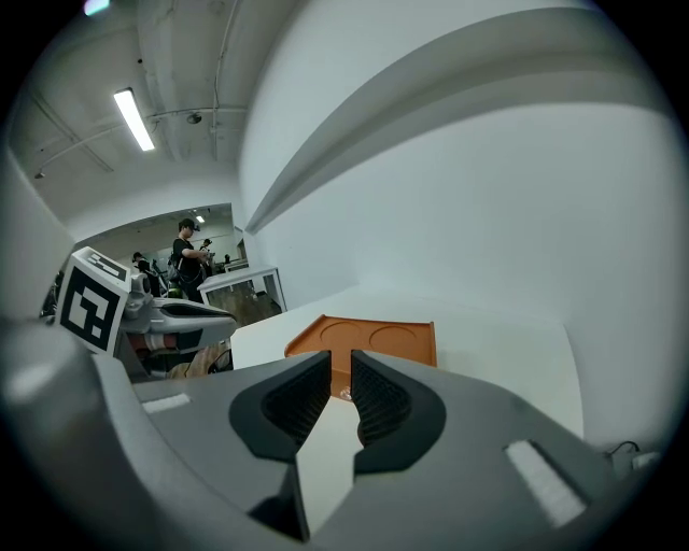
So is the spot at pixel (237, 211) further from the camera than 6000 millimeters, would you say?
no
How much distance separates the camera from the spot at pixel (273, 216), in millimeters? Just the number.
1667
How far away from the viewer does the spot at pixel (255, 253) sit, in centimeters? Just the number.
318.5
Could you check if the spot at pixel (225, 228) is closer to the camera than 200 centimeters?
no
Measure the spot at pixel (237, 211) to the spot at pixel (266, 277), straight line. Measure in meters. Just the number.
1.801
